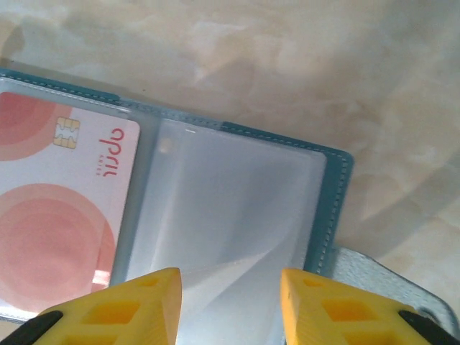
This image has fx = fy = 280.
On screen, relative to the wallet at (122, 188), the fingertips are lower.
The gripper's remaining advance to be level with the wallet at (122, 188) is 0.03 m.
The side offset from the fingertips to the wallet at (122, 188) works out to 0.04 m left.
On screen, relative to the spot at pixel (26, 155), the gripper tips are lower.
